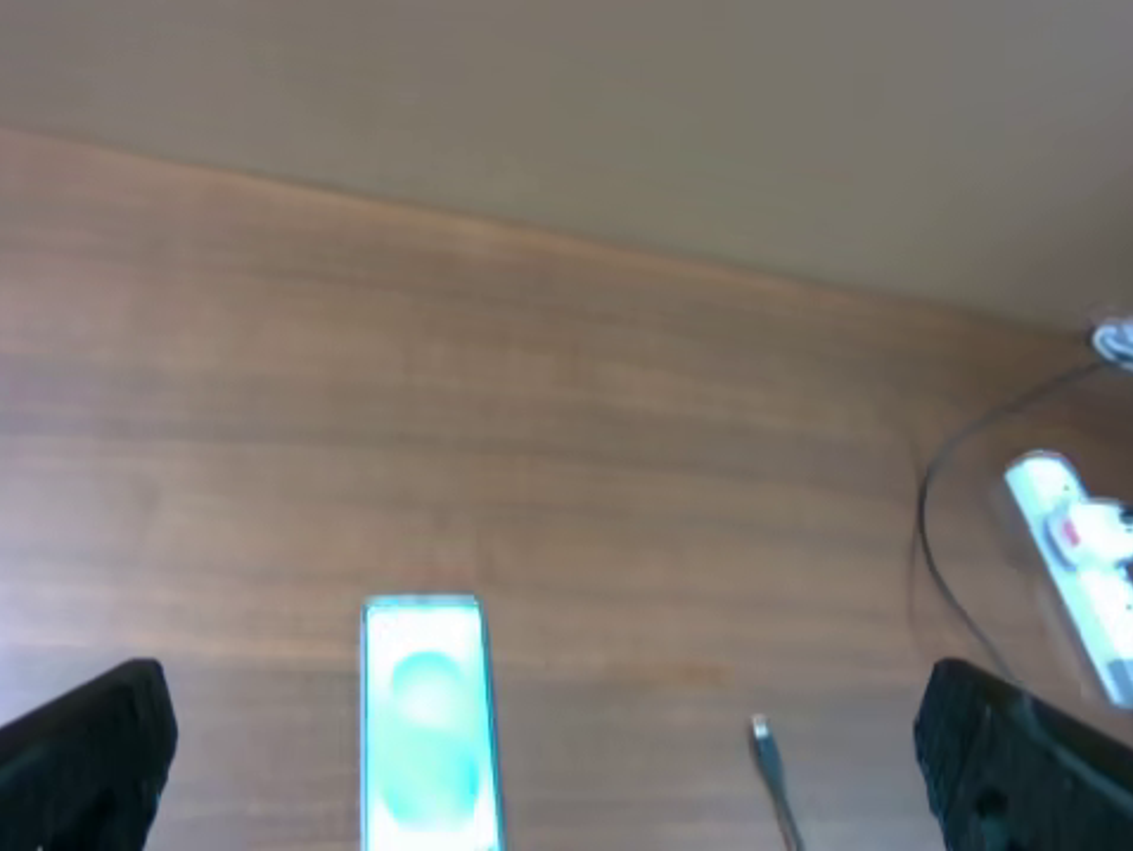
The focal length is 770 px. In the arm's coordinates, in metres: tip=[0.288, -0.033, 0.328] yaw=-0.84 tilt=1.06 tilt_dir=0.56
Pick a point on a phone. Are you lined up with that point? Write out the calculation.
Phone: pixel (432, 802)
Spot straight below the gripper: below the picture
Error right in the picture ≈ 0.042 m
Error up in the picture ≈ 0.031 m
Picture right, in the arm's axes = (cos(yaw), sin(yaw)) = (cos(-0.84), sin(-0.84)) = (0.667, -0.745)
Picture up, in the arm's axes = (-sin(yaw), cos(yaw)) = (0.745, 0.667)
Move = error right × picture right + error up × picture up = 0.042 × (0.667, -0.745) + 0.031 × (0.745, 0.667) = (0.051, -0.011) m
Target = tip + move = (0.288, -0.033) + (0.051, -0.011) = (0.339, -0.044) m
Length of the move = √(0.051² + (-0.011)²) = 0.052 m
Lined up (within 0.02 m)? 0.052 ≥ 0.02, so no
